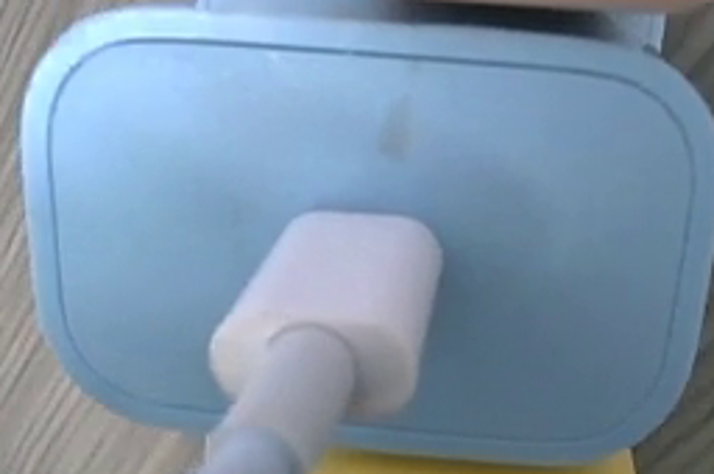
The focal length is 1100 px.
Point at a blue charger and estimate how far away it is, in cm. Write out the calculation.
Location: (561, 160)
Endpoints: (27, 179), (712, 252)
Apparent size = √((712 - 27)² + (252 - 179)²) = 689 px
Physical size ≈ 5.6 cm
Depth = focal length · physical size / apparent size = 1100 · 5.6 / 689 = 8.9 cm
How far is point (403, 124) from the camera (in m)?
0.085
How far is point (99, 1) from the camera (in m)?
0.155
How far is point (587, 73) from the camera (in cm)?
8.2
